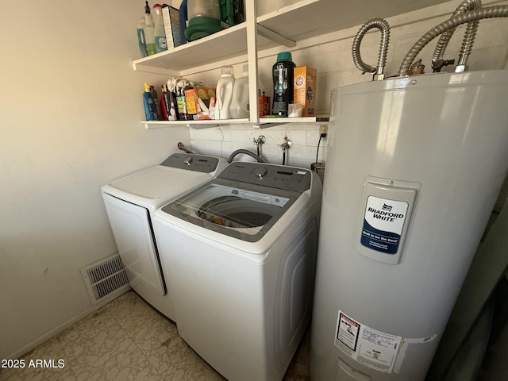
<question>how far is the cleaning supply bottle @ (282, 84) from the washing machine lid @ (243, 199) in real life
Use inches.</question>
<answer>23.3 in</answer>
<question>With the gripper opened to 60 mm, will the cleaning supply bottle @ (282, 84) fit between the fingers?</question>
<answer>no</answer>
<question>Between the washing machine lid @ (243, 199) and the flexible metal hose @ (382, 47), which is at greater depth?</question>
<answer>the washing machine lid</answer>
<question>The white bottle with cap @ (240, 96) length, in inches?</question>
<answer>11.1 in</answer>
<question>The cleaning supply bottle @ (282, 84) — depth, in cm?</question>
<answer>118.6 cm</answer>
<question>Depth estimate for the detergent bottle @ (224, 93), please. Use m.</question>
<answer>1.348 m</answer>
